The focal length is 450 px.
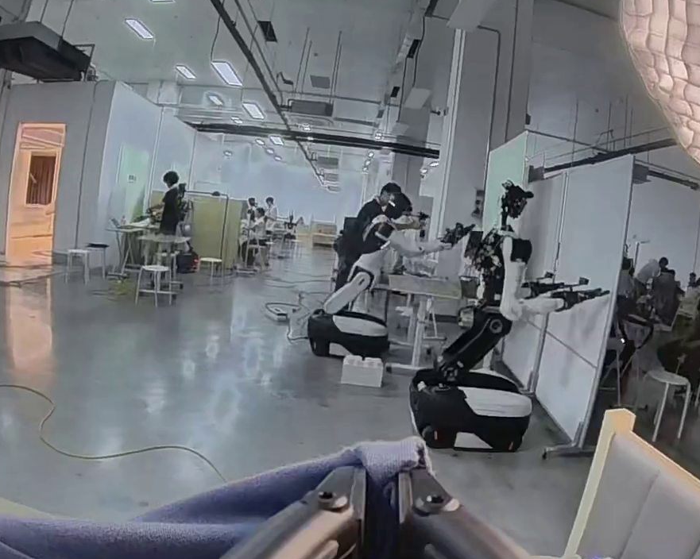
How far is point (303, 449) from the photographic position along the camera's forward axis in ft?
7.518

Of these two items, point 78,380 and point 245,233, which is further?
point 245,233

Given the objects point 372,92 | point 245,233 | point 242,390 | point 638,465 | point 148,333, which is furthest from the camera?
point 372,92

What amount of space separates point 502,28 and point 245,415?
5631mm

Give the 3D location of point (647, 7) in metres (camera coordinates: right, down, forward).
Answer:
(0.671, -0.631, 0.758)

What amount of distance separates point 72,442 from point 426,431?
190.9cm

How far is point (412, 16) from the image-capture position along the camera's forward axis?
19.435ft

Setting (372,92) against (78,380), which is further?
(372,92)

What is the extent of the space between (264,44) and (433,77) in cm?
289.6

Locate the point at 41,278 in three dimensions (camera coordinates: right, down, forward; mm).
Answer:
(-4191, -9, 5246)

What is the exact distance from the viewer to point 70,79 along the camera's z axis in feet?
18.929

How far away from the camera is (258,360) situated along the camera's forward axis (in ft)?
11.981

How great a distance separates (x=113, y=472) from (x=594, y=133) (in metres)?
7.285

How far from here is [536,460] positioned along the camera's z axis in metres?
2.284

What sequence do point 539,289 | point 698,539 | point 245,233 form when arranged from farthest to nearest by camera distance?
point 245,233 → point 539,289 → point 698,539

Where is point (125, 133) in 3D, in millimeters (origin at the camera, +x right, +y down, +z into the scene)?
(-3462, -2206, 6155)

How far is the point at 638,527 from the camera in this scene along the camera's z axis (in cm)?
64.8

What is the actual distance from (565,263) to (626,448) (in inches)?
93.54

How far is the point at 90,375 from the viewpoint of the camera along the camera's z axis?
2.782 m

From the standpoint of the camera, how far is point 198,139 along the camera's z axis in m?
6.505

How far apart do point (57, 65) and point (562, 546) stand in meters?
7.765

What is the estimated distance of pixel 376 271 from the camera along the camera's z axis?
3.891m
